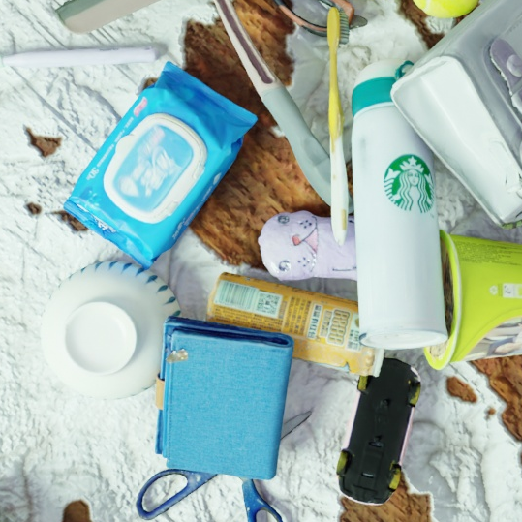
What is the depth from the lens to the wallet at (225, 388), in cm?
71.3
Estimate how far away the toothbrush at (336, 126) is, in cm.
71.5
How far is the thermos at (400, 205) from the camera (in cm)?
69.1
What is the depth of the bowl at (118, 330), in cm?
72.4
